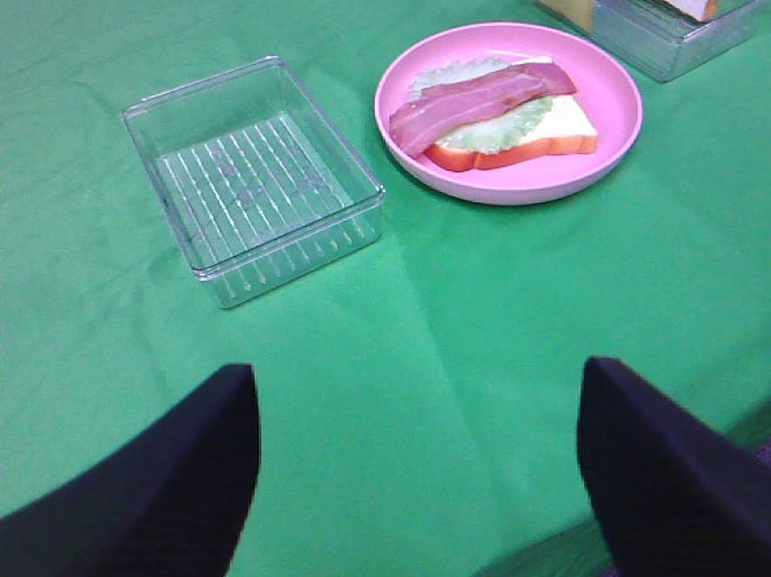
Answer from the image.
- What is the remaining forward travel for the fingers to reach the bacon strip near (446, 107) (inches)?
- approximately 16.2 in
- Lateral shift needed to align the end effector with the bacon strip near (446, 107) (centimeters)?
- right 3.0 cm
